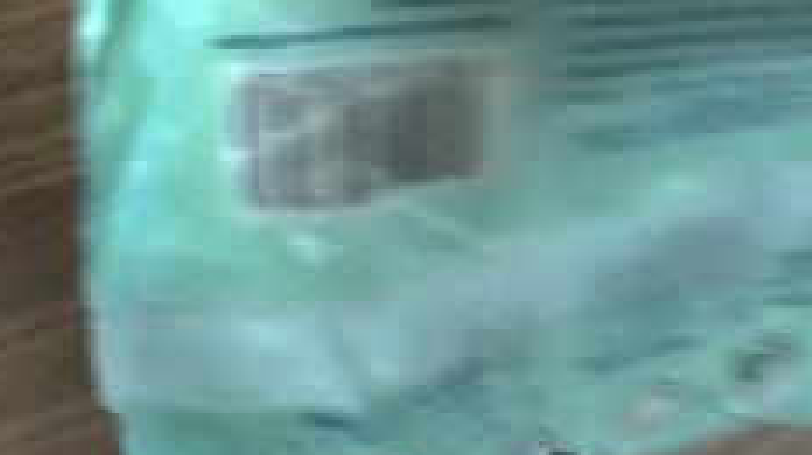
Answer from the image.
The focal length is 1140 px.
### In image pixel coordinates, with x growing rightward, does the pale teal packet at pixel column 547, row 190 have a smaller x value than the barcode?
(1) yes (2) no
2

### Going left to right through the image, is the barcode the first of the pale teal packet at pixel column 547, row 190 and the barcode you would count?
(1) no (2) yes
2

